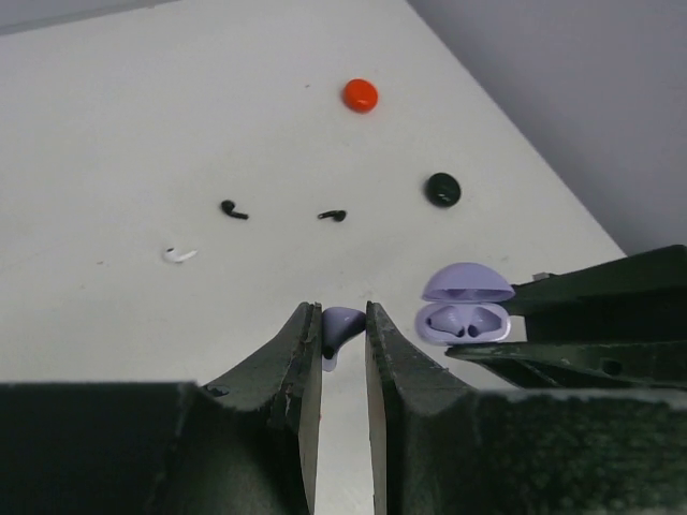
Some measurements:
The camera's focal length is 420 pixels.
<question>Which is farther away in this picture, the spot at pixel (x=479, y=312) or the spot at pixel (x=580, y=63)?</question>
<answer>The spot at pixel (x=580, y=63)</answer>
<question>Depth estimate for the spot at pixel (x=539, y=136), please. (Unit: centimetres)</question>
<answer>68.4 centimetres</answer>
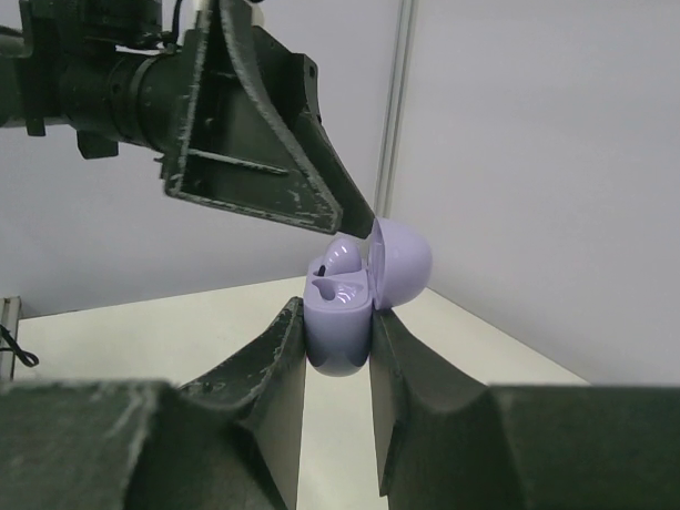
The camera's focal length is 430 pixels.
<question>Which is farther away in this picture, the spot at pixel (x=529, y=17) or the spot at pixel (x=351, y=222)?</question>
<answer>The spot at pixel (x=529, y=17)</answer>
<question>Depth estimate for the spot at pixel (x=95, y=233), please. (Unit: centimetres)</question>
<answer>73.5 centimetres</answer>
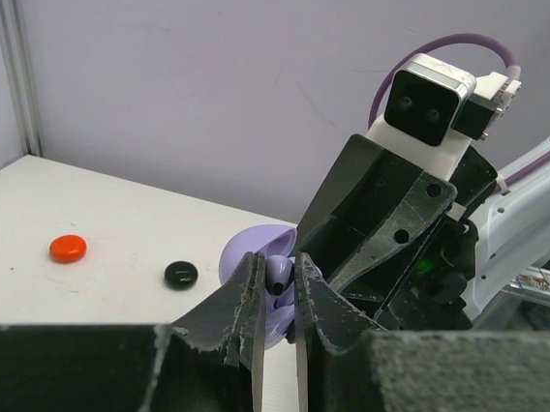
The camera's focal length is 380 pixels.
<question>Which is farther away in this picture, the spot at pixel (x=206, y=67) or the spot at pixel (x=312, y=338)?</question>
<answer>The spot at pixel (x=206, y=67)</answer>
<question>Depth estimate for the spot at pixel (x=163, y=124), please. (Unit: centimetres)</question>
<answer>73.4 centimetres</answer>
